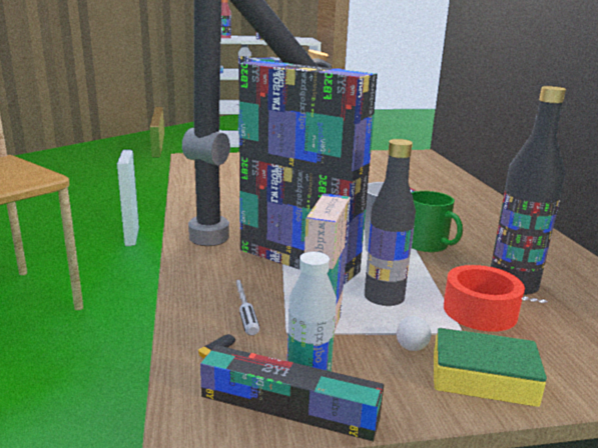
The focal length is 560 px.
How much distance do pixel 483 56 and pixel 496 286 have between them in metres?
0.743

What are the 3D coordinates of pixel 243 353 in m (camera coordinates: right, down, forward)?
(-0.060, 0.141, 0.607)

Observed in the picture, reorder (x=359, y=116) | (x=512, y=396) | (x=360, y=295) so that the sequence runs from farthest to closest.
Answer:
(x=360, y=295) → (x=359, y=116) → (x=512, y=396)

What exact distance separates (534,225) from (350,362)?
346mm

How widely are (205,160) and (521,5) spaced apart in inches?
30.01

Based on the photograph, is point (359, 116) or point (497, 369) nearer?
point (497, 369)

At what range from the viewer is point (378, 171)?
1422 millimetres

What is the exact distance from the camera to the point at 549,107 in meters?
0.764

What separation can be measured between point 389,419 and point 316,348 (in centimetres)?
10.5

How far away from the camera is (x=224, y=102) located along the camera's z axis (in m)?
2.845

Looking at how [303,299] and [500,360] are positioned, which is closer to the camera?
[303,299]

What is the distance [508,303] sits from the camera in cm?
73.0

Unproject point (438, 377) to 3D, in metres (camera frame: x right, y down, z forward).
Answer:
(0.155, 0.171, 0.622)

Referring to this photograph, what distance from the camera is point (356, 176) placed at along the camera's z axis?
793mm

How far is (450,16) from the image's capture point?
150.1 centimetres

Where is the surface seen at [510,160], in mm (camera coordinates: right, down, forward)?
(468, -141, 1242)

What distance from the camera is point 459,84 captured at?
1.464 m

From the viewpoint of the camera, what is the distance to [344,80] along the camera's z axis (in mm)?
746

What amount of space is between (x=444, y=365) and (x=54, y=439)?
110.0 centimetres

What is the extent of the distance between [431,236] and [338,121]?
303mm

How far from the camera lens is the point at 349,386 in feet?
1.843

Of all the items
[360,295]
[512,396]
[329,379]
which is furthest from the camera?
[360,295]
